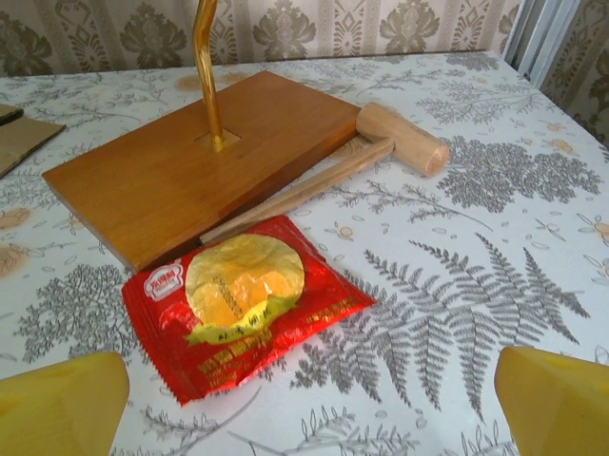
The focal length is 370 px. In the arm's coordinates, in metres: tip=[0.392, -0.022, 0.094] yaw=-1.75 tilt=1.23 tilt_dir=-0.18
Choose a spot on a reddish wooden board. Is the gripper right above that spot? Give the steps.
Reddish wooden board: pixel (200, 161)
Where the gripper would land: below the image
Error right in the image ≈ -0.073 m
Error up in the image ≈ 0.174 m
Image right, in the arm's axes = (cos(yaw), sin(yaw)) = (cos(-1.75), sin(-1.75)) = (-0.178, -0.984)
Image up, in the arm's axes = (-sin(yaw), cos(yaw)) = (0.984, -0.178)
Move = error right × image right + error up × image up = -0.073 × (-0.178, -0.984) + 0.174 × (0.984, -0.178) = (0.184, 0.041) m
Target = tip + move = (0.392, -0.022) + (0.184, 0.041) = (0.576, 0.019) m
Distance to move = √(0.184² + 0.041²) = 0.189 m
Lined up (within 0.02 m)? 0.189 ≥ 0.02, so no
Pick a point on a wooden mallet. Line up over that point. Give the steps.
Wooden mallet: pixel (401, 147)
Where the gripper would land: below the image
Error right in the image ≈ 0.068 m
Error up in the image ≈ 0.190 m
Image right, in the arm's axes = (cos(yaw), sin(yaw)) = (cos(-1.75), sin(-1.75)) = (-0.178, -0.984)
Image up, in the arm's axes = (-sin(yaw), cos(yaw)) = (0.984, -0.178)
Move = error right × image right + error up × image up = 0.068 × (-0.178, -0.984) + 0.190 × (0.984, -0.178) = (0.175, -0.101) m
Target = tip + move = (0.392, -0.022) + (0.175, -0.101) = (0.567, -0.123) m
Distance to move = √(0.175² + (-0.101)²) = 0.202 m
Already lined up (within 0.02 m)? 0.202 ≥ 0.02, so no
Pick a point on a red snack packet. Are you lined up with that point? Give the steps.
Red snack packet: pixel (238, 294)
Where the gripper would land: below the image
Error right in the image ≈ -0.036 m
Error up in the image ≈ 0.069 m
Image right, in the arm's axes = (cos(yaw), sin(yaw)) = (cos(-1.75), sin(-1.75)) = (-0.178, -0.984)
Image up, in the arm's axes = (-sin(yaw), cos(yaw)) = (0.984, -0.178)
Move = error right × image right + error up × image up = -0.036 × (-0.178, -0.984) + 0.069 × (0.984, -0.178) = (0.074, 0.023) m
Target = tip + move = (0.392, -0.022) + (0.074, 0.023) = (0.466, 0.001) m
Distance to move = √(0.074² + 0.023²) = 0.077 m
Lined up (within 0.02 m)? 0.077 ≥ 0.02, so no
